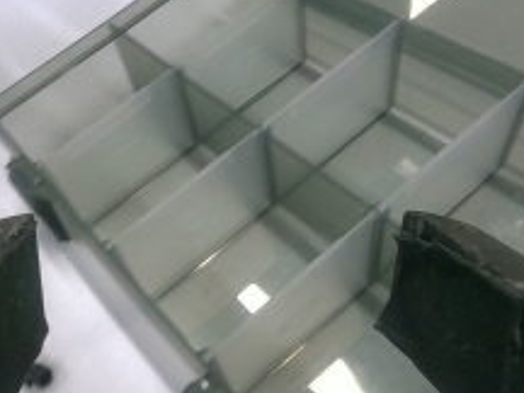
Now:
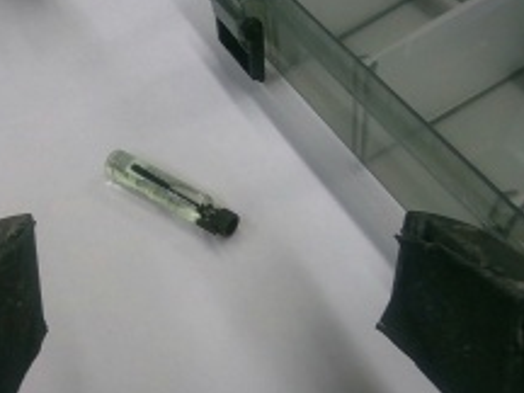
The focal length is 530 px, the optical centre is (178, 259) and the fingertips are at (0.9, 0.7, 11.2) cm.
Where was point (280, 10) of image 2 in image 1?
[59, 196]
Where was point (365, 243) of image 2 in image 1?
[154, 378]
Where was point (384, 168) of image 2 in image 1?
[174, 301]
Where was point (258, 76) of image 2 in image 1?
[64, 238]
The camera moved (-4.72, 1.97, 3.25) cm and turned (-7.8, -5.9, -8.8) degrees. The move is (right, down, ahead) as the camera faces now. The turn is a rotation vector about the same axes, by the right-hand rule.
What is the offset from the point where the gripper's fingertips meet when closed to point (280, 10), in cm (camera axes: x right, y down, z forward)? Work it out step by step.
In image 1: (59, 196)
Lens distortion: small
Without the rotation = (59, 196) rotated by (7.8, 5.9, 8.8) degrees = (129, 109)
Shift in x = 129 - 280 = -151 px
Pixels from centre = 129 - 178 = -49 px
Depth = (focal length * move right - pixels from centre * move ahead) / shift = (530 * (-4.72) - (-49) * 3.25) / (-151) = (-2501.6 - (-159.25)) / (-151) = -2342.35 / (-151) = 15.5 cm
Right of the camera = (x - centre x) * depth / focal length = (280 - 178) * 15.5 / 530 = 3.0 cm
Down from the camera = (y - centre y) * depth / focal length = (10 - 259) * 15.5 / 530 = -7.3 cm
Offset = (right, down, depth) - fingertips = (3.0, -7.3, 15.5) - (0.9, 0.7, 11.2) = (2.1, -8.0, 4.3) cm
Between the fingers? no
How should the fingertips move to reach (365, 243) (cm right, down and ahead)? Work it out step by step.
In image 1: (154, 378)
Lens distortion: small
Without the rotation = (154, 378) rotated by (7.8, 5.9, 8.8) degrees = (196, 303)
Shift in x = 196 - 365 = -169 px
Pixels from centre = 196 - 178 = 18 px
Depth = (focal length * move right - pixels from centre * move ahead) / shift = (530 * (-4.72) - 18 * 3.25) / (-169) = (-2501.6 - 58.5) / (-169) = -2560.1 / (-169) = 15.1 cm
Right of the camera = (x - centre x) * depth / focal length = (365 - 178) * 15.1 / 530 = 5.3 cm
Down from the camera = (y - centre y) * depth / focal length = (243 - 259) * 15.1 / 530 = -0.5 cm
Offset = (right, down, depth) - fingertips = (5.3, -0.5, 15.1) - (0.9, 0.7, 11.2) = (4.4, -1.2, 3.9) cm
Between the fingers? no
